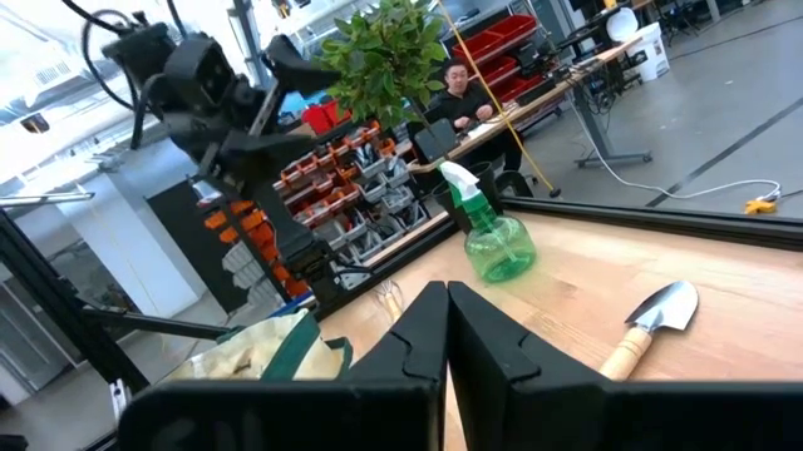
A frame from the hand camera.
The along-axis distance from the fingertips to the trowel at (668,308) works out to 7.5 in.
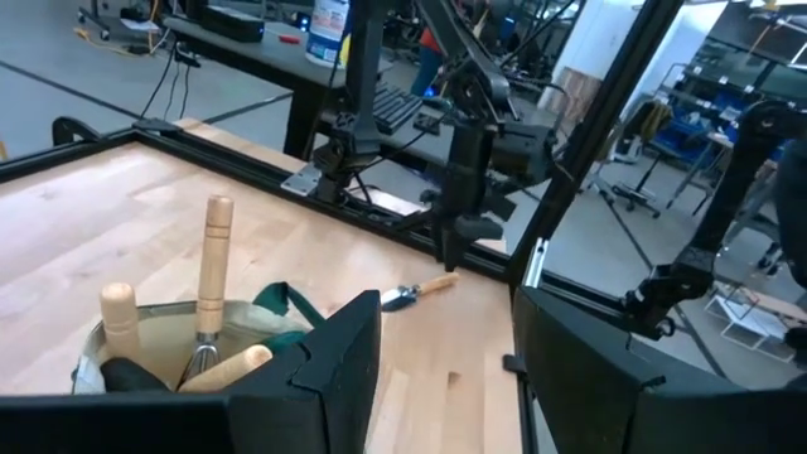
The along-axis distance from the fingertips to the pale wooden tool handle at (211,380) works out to 3.1 in.
